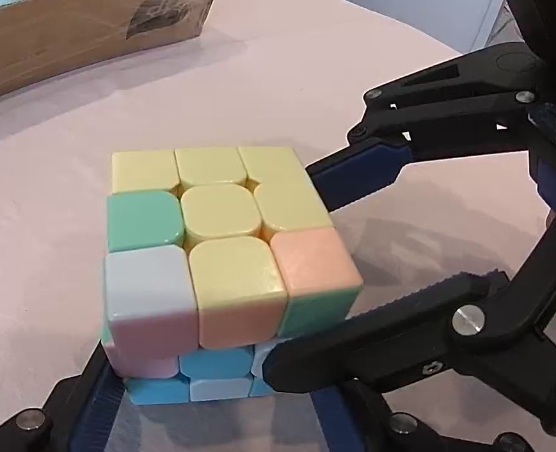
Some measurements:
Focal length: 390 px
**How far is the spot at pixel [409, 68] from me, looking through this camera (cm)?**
~40 cm

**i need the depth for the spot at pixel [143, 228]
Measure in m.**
~0.09 m

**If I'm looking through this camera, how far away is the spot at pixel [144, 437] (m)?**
~0.10 m

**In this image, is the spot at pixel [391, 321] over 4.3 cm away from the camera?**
yes

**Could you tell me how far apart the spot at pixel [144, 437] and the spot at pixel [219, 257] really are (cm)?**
~7 cm

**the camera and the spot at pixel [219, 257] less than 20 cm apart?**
yes

